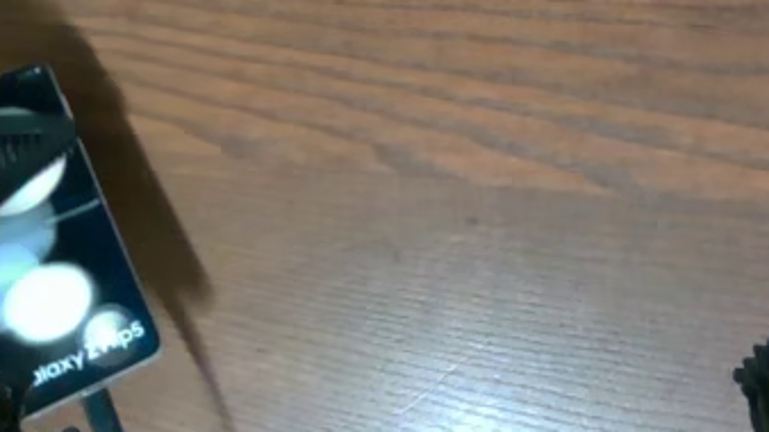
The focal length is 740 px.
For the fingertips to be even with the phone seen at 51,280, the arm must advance 215 millimetres.
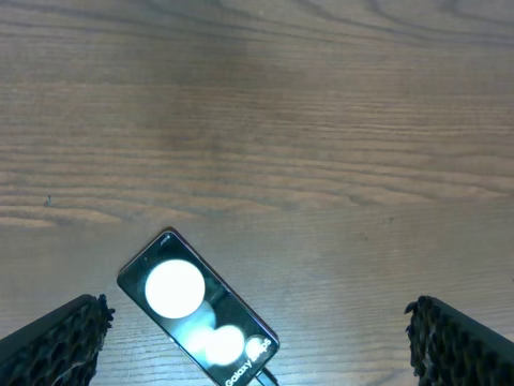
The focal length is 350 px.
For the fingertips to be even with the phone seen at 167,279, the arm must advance 193 millimetres.
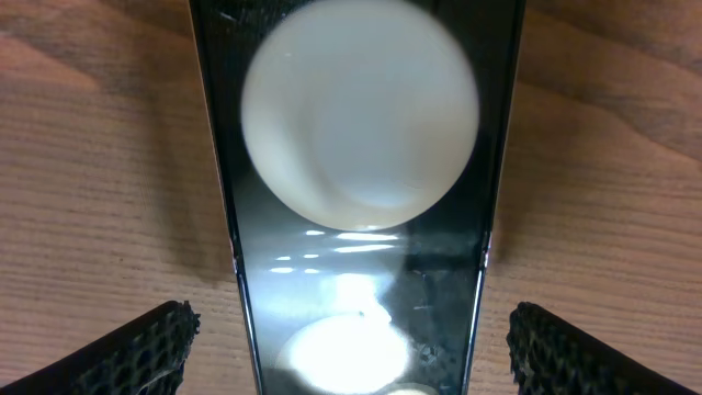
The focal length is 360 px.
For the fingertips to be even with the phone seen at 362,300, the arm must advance 14 millimetres.
